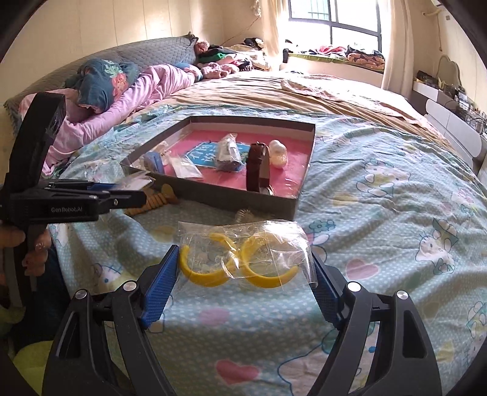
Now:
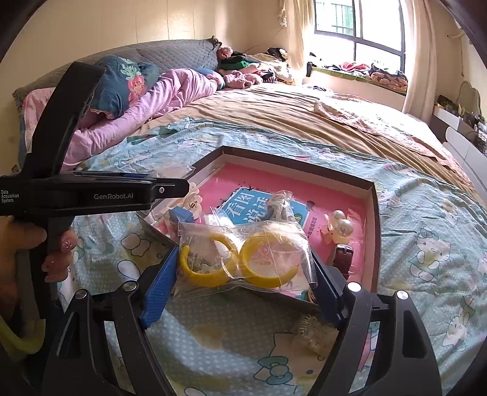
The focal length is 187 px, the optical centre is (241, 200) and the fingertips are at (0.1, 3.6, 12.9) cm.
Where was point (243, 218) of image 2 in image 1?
[201, 159]
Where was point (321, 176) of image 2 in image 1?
[271, 126]
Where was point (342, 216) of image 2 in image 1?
[278, 143]
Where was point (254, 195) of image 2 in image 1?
[212, 145]
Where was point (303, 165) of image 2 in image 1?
[255, 119]
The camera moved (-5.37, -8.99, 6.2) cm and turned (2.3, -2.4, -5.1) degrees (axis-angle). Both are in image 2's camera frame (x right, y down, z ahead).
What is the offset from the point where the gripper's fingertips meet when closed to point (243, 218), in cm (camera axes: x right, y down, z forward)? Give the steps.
In image 1: (201, 159)
Lens distortion: small
Without the rotation = (201, 159) rotated by (-2.3, 2.4, 5.1) degrees = (213, 164)
Shift in y = 164 - 218 = -54 px
Pixels from centre = 164 - 200 = -36 px
Depth = (focal length * move down - pixels from centre * move ahead) / shift = (187 * (-8.99) - (-36) * 6.2) / (-54) = (-1681.13 - (-223.2)) / (-54) = -1457.93 / (-54) = 27.0 cm
Right of the camera = (x - centre x) * depth / focal length = (243 - 241) * 27.0 / 187 = 0.3 cm
Down from the camera = (y - centre y) * depth / focal length = (218 - 200) * 27.0 / 187 = 2.6 cm
Offset = (right, down, depth) - fingertips = (0.3, 2.6, 27.0) - (0.1, 3.6, 12.9) = (0.2, -1.0, 14.1) cm
If I closed now, would that point be between the fingertips? no
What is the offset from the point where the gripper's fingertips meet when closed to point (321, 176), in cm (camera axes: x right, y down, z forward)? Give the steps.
In image 1: (271, 126)
Lens distortion: too large to triangulate
Depth: about 30.2 cm
Right of the camera: about 13.8 cm
Down from the camera: about -4.2 cm
Offset = (right, down, depth) - fingertips = (13.8, -4.2, 30.2) - (0.1, 3.6, 12.9) = (13.7, -7.8, 17.3) cm
If I closed now, would that point be between the fingertips? no
